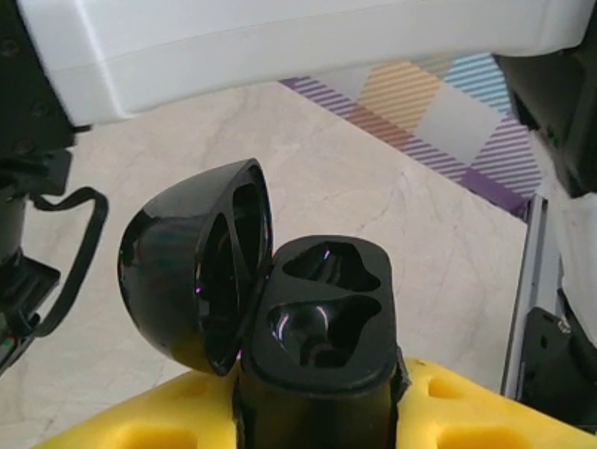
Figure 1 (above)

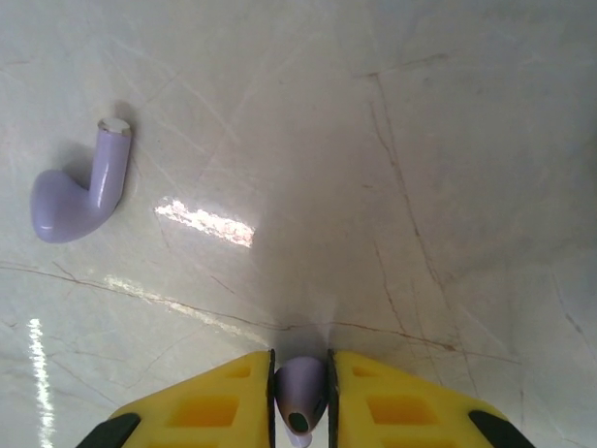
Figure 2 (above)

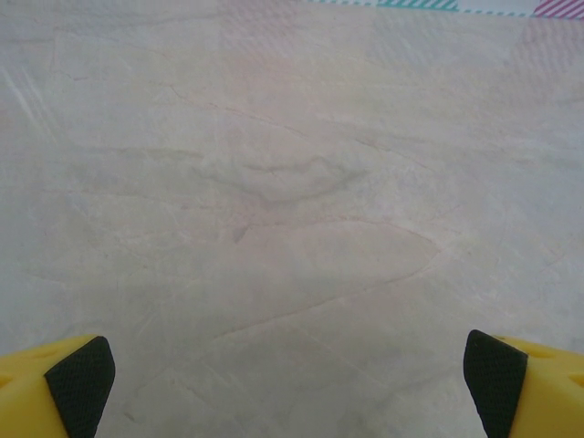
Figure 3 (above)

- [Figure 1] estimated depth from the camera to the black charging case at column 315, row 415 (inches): 2.7
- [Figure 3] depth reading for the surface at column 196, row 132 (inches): 8.9
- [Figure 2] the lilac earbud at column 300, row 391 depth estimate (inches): 3.3
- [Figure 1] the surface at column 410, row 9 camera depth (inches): 7.3
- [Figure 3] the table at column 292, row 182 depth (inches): 8.1
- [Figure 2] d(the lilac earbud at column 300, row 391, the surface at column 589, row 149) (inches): 2.8
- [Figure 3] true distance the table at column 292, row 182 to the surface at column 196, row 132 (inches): 2.8
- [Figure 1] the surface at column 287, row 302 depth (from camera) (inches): 3.3
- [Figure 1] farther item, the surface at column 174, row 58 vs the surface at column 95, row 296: surface at column 95, row 296
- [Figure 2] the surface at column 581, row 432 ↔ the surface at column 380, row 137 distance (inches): 3.1
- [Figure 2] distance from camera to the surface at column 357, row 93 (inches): 2.5
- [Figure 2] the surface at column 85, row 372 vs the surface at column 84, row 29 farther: surface at column 85, row 372
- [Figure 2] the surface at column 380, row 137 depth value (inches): 2.6
